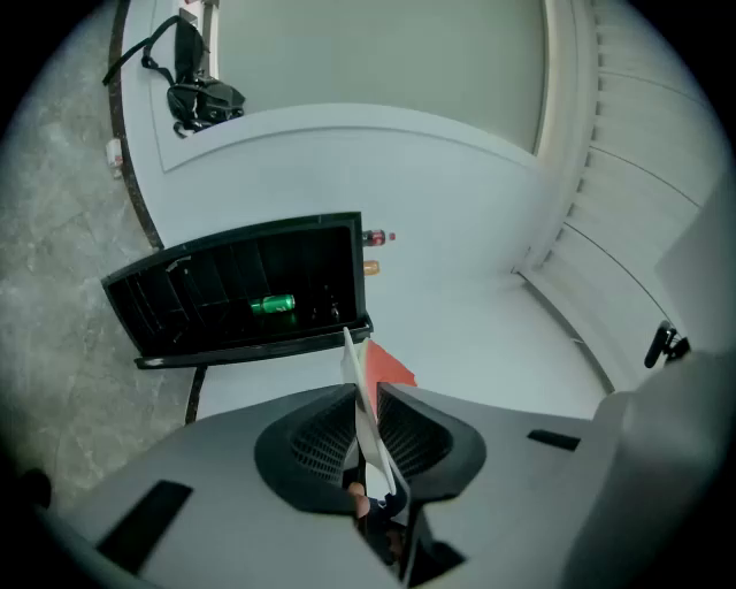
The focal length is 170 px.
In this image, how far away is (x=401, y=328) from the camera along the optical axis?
1039 mm

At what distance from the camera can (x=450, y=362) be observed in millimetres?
891

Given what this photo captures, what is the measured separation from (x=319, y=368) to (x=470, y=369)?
0.843m

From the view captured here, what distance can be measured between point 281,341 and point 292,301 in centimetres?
18.5

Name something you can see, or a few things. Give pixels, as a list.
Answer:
- watermelon (386, 366)
- plate (361, 391)

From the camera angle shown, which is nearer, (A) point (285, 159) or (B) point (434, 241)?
(A) point (285, 159)

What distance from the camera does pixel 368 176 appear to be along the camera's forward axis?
27.04 inches

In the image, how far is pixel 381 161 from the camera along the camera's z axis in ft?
2.163

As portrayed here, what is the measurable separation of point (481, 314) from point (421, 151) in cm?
110.6

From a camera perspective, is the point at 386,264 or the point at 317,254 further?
the point at 386,264

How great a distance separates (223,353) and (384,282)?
878 mm

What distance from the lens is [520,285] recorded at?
1.413 metres

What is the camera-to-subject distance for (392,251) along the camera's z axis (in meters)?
0.955

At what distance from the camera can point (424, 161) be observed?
70.0cm

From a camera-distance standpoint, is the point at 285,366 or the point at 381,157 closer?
the point at 381,157

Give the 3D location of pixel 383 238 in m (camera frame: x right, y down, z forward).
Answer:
(0.051, -0.214, 0.646)

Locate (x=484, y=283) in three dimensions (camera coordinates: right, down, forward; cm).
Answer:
(100.8, -9.8, 137.1)

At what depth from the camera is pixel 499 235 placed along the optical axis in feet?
3.710
